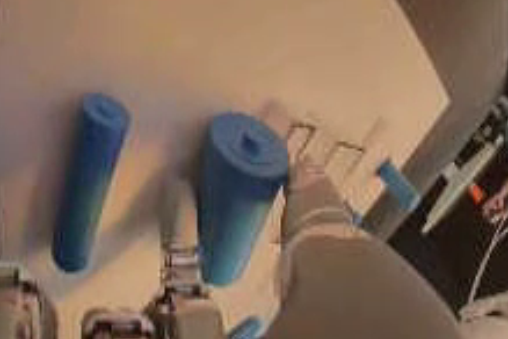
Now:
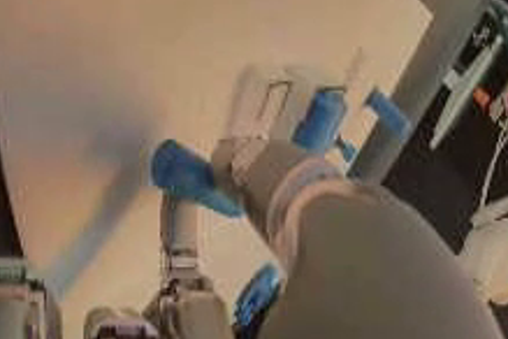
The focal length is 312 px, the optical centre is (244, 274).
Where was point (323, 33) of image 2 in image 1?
[351, 89]
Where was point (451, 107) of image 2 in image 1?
[445, 199]
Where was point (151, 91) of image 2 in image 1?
[175, 93]
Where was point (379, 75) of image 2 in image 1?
[394, 146]
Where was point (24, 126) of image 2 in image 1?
[34, 82]
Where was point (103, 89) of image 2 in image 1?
[126, 72]
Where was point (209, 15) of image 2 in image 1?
[249, 31]
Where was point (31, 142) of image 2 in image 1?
[37, 104]
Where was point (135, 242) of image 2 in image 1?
[127, 254]
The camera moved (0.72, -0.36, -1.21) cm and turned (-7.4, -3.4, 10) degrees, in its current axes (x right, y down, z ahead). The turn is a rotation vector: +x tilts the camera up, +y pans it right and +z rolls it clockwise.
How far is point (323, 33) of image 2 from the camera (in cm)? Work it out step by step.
Same point in image 1: (351, 89)
Lens distortion: too large to triangulate
Depth ≈ 16.0 cm
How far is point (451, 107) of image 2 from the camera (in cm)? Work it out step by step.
Same point in image 1: (445, 199)
Lens distortion: too large to triangulate
Depth ≈ 139.0 cm
